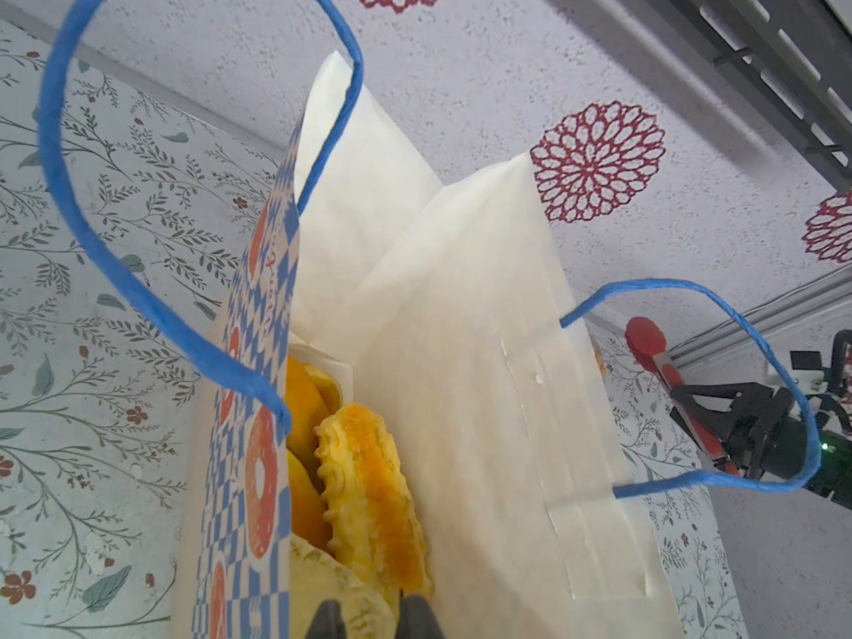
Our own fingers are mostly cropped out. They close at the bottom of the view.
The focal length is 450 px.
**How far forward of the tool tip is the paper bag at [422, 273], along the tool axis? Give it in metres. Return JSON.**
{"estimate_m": 0.242}

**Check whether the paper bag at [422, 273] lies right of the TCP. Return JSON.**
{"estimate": true}

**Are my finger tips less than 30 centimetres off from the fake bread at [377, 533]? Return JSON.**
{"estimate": true}

